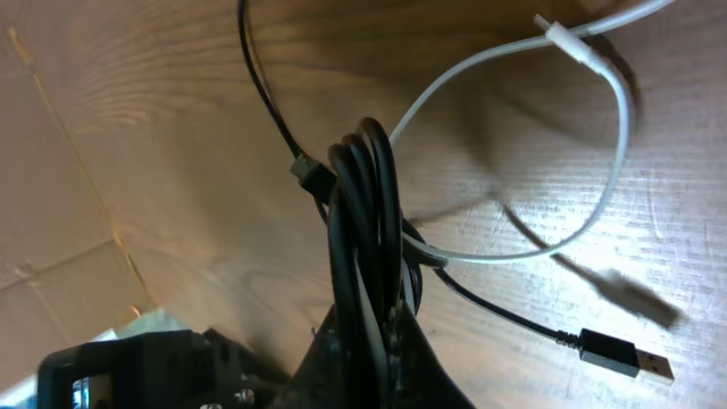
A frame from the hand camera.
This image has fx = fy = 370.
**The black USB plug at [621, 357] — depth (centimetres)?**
17.4 cm

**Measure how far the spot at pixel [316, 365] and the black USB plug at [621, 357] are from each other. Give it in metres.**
0.176 m

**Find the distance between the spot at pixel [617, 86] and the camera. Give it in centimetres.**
13.7 cm

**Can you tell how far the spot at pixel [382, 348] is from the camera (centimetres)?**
7.4 cm

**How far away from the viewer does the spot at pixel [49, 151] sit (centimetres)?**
77.3 cm

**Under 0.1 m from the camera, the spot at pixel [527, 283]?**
No

